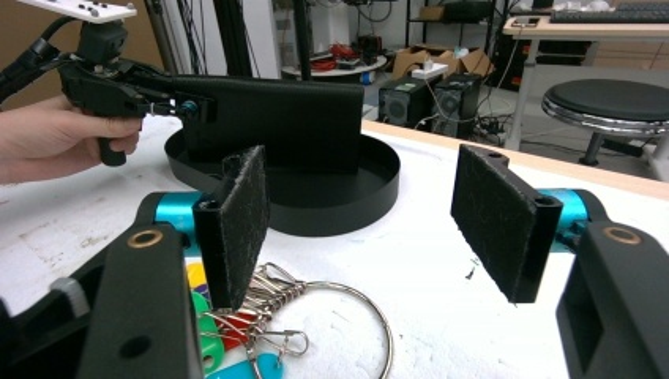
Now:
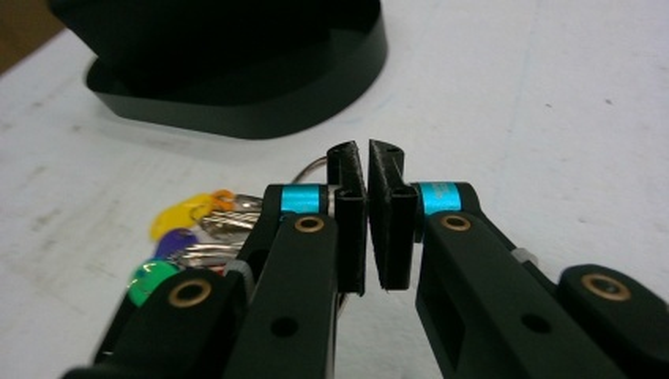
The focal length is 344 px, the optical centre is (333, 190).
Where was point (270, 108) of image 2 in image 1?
[302, 213]
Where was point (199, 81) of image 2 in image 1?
hidden
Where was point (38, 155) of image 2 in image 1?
[101, 187]
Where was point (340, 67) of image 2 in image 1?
[359, 201]
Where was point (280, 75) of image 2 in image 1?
[312, 189]
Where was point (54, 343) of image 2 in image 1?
hidden
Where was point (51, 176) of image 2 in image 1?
[108, 207]
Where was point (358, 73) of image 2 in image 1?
[371, 209]
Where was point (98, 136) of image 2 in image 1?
[156, 188]
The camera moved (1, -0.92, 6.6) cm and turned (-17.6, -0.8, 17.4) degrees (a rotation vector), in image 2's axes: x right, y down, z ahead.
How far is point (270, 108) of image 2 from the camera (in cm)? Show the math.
Same point in image 1: (302, 213)
Lens distortion: small
With the camera's turn undone = (302, 213) rotated by (17.6, 0.8, -17.4) degrees = (298, 115)
Shift in x = 298 - 270 = 28 px
Pixels from centre = 298 - 333 = -35 px
Depth = (focal length × move right - pixels from centre × move ahead) / shift = (344 × 1 - (-35) × 6.6) / 28 = (344 - (-231)) / 28 = 575 / 28 = 20.5 cm
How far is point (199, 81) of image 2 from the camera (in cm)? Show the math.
Same point in image 1: hidden, so can't triangulate
Depth ≈ 30.3 cm
